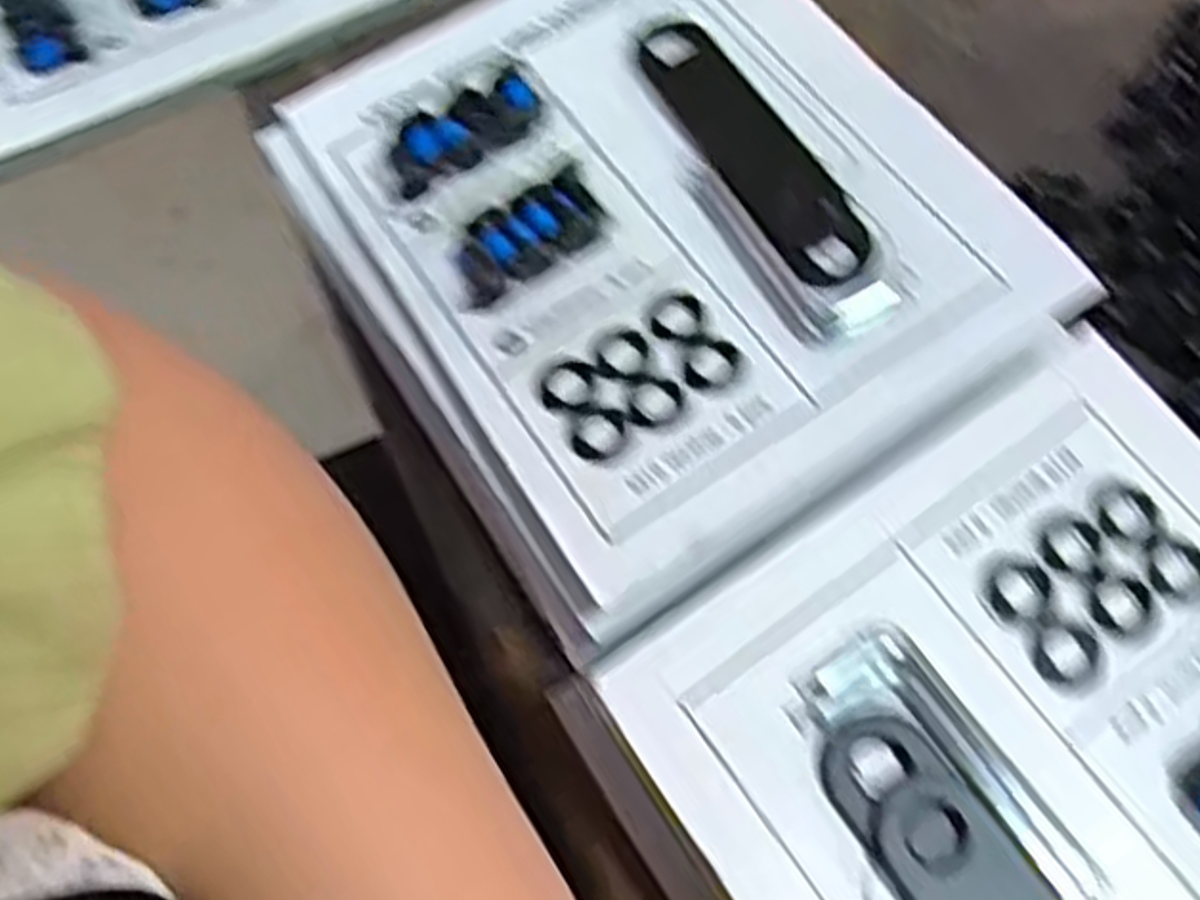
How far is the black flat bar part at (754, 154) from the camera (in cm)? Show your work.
Edges: (653, 26), (856, 278)
Physical span ≈ 11.2 cm
Span in the image = √((856 - 653)² + (278 - 26)²) = 324 px
Focal length ≈ 1200 px
Distance = focal length · physical span / span in the image = 1200 · 11.2 / 324 = 41.5 cm
